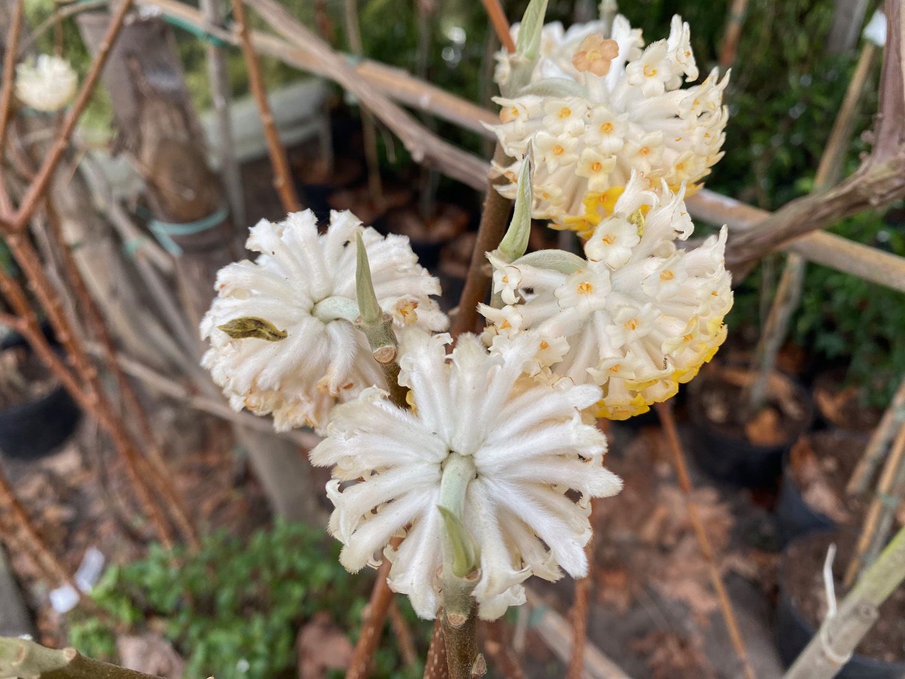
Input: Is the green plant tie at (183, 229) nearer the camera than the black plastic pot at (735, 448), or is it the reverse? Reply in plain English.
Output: Should be the green plant tie.
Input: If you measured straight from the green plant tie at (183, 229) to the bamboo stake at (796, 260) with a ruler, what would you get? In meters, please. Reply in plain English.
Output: Somewhere around 0.84 m.
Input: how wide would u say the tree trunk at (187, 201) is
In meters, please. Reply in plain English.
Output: Looks like 0.08 m.
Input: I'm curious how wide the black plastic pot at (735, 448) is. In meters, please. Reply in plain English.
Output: roughly 0.21 m
